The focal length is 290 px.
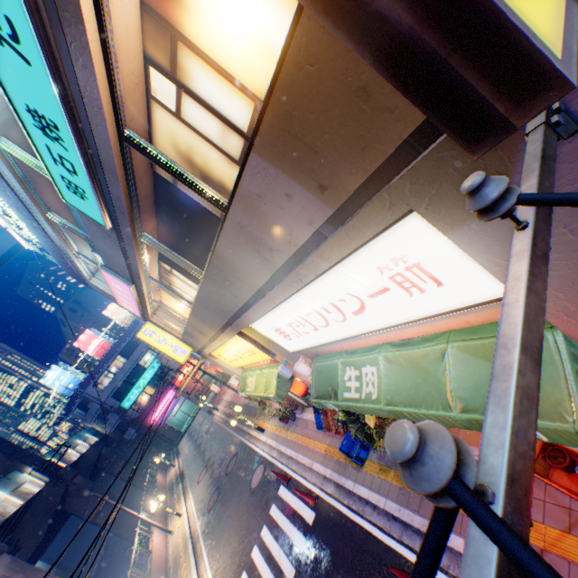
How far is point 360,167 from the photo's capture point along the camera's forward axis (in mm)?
2240

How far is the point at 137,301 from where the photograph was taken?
1052cm

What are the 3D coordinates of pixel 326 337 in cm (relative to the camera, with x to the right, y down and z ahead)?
(72, 93, 554)

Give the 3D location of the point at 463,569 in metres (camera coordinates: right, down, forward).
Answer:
(0.36, 0.58, 0.60)

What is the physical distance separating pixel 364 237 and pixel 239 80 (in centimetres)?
195

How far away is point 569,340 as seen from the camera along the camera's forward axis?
8.61 ft

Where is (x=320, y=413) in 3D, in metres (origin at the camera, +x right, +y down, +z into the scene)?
(1.28, 5.09, 11.84)

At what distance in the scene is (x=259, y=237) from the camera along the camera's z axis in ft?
12.0

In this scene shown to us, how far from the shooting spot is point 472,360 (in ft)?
11.2

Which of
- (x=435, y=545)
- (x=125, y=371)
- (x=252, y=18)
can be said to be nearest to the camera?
(x=435, y=545)

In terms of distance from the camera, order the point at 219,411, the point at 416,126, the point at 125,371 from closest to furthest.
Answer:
1. the point at 416,126
2. the point at 219,411
3. the point at 125,371

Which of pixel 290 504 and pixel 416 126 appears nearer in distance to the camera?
pixel 416 126

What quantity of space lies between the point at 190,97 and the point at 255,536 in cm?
1475

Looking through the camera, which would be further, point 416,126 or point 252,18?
point 252,18

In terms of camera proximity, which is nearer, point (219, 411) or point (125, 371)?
point (219, 411)

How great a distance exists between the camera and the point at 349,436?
9.66m

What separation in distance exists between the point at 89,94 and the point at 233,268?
2700 millimetres

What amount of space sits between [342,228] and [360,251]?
18.0 inches

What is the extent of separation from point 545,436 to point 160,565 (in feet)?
72.7

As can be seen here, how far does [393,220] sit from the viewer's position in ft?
8.19

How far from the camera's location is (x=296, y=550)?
30.3 feet

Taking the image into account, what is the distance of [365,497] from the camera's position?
7.92 m

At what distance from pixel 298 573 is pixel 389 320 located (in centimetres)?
932
